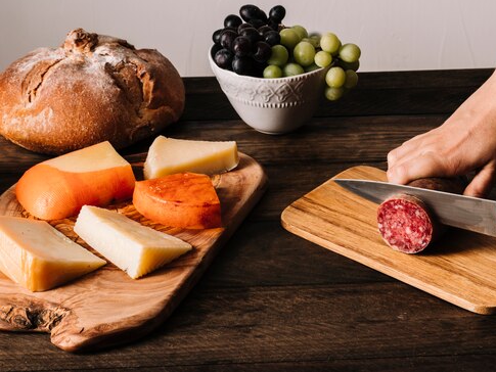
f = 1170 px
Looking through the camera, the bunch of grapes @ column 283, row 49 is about 1.5 m away.
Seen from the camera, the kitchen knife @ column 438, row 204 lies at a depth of 1.2 m.
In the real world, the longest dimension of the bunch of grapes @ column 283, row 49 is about 0.2 m.
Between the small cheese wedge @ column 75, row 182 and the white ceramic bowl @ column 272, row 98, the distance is 0.3 m.
